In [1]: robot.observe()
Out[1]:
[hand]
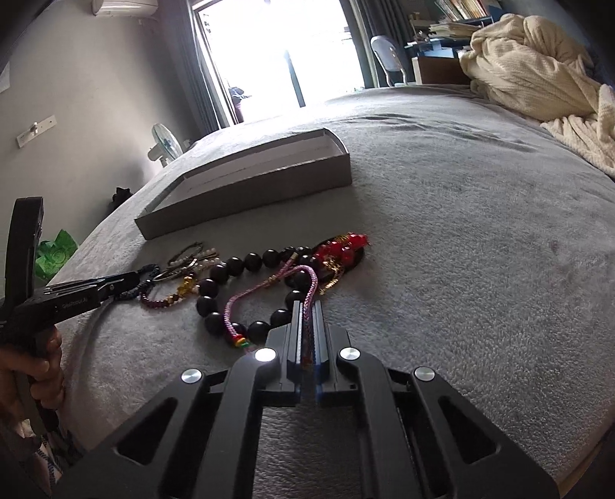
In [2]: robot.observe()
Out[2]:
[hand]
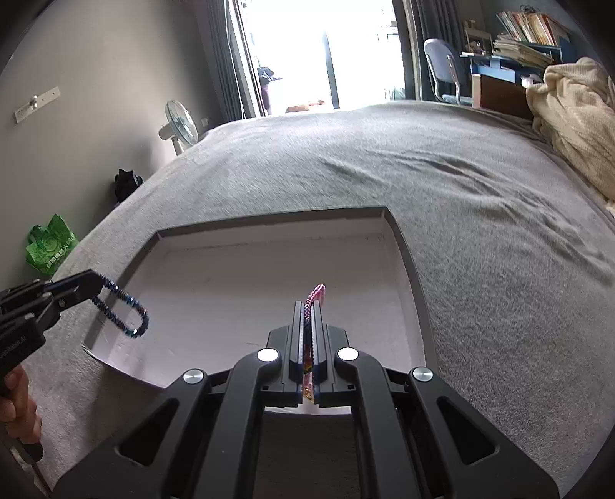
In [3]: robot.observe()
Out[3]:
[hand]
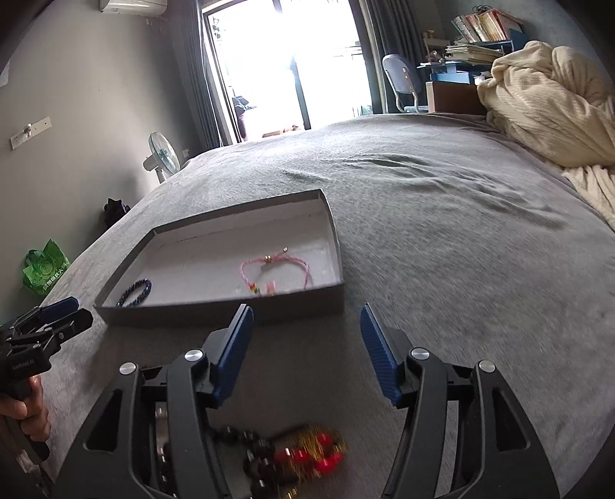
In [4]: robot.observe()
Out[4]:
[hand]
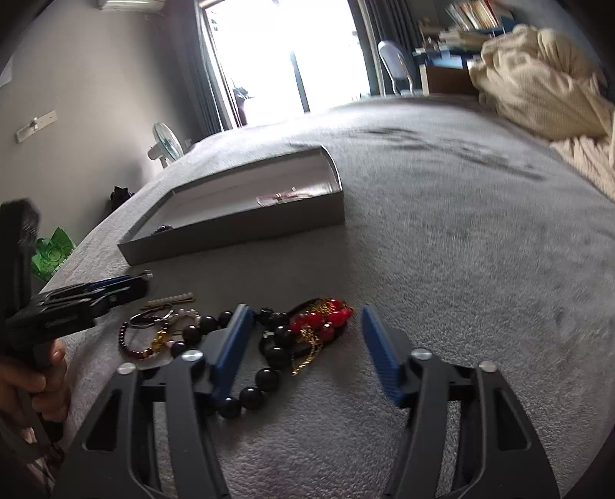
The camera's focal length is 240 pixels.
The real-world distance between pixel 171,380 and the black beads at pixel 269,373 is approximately 0.072 m.
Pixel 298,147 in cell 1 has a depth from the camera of 0.397 m.
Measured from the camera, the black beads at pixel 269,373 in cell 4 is 0.120 m away.
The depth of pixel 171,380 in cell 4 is 0.057 m.
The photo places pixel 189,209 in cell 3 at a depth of 0.474 m.
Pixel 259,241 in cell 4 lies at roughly 0.242 m from the camera.
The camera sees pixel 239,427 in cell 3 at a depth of 0.124 m.
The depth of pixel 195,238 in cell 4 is 0.237 m.
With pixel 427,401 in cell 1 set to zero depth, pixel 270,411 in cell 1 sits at 0.039 m.
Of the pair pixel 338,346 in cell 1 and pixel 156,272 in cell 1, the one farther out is pixel 156,272 in cell 1.
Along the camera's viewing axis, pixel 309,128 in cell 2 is 0.645 m out.
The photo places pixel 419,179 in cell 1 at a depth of 0.232 m.
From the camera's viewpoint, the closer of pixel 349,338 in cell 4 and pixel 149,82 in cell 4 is pixel 349,338 in cell 4.
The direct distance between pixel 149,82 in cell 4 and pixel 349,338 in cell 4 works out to 2.602 m.
